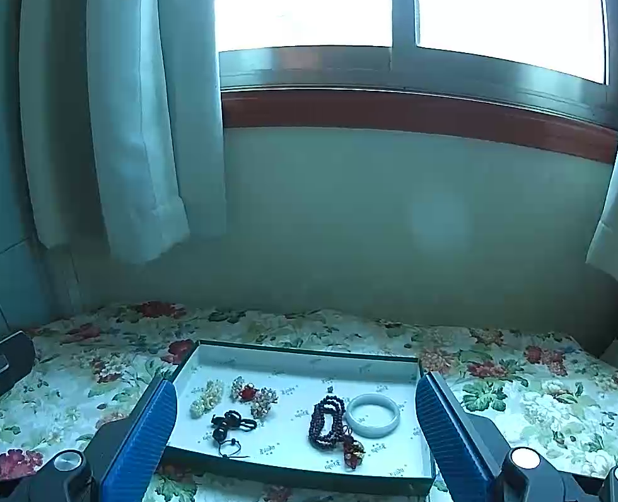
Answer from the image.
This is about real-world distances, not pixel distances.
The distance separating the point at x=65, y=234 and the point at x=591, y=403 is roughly 99.6 cm.
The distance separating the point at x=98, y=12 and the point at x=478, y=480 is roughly 65.9 cm.
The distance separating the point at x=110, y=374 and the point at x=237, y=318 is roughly 27.3 cm.
